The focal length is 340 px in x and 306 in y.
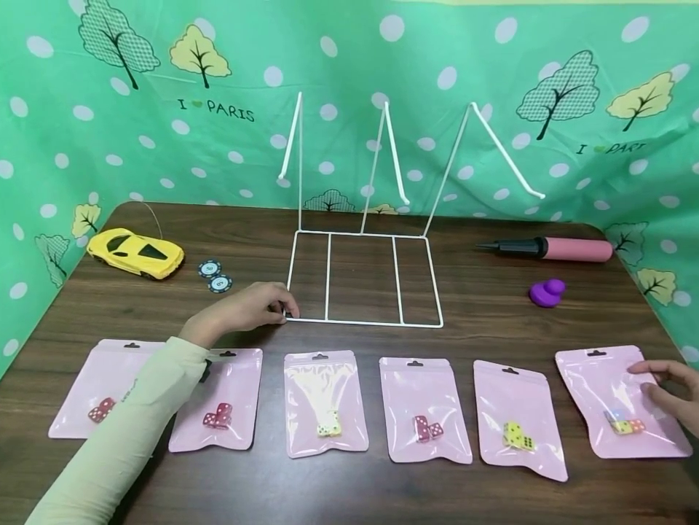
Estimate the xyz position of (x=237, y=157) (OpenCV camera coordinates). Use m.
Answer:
(-0.194, -0.200, 0.574)

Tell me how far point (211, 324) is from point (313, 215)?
1.202ft

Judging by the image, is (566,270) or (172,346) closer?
(172,346)

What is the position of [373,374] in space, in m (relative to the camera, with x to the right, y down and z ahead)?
(0.033, 0.177, 0.487)

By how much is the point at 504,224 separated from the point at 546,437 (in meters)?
0.429

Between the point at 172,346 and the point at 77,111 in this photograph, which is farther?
the point at 77,111

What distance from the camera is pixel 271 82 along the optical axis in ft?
1.513

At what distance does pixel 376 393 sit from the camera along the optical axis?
1.534 feet

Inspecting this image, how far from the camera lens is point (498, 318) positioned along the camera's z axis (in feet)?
1.880

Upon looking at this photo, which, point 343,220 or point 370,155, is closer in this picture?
point 370,155

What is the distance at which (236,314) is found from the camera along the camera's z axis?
1.402 feet

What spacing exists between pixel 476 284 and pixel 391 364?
229mm

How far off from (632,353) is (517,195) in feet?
1.021

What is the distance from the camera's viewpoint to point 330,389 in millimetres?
462

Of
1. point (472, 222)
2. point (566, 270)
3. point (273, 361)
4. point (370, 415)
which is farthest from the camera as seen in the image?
point (472, 222)

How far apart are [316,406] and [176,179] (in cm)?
52.2

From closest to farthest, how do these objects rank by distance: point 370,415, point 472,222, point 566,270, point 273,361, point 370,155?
1. point 370,415
2. point 273,361
3. point 370,155
4. point 566,270
5. point 472,222

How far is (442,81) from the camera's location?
42.2 centimetres

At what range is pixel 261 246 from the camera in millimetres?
629

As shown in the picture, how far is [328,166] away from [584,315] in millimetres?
510

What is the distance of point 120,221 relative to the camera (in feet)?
2.156

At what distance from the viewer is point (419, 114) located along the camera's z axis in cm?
46.7

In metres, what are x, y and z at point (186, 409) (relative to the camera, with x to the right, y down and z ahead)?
(-0.216, 0.216, 0.435)
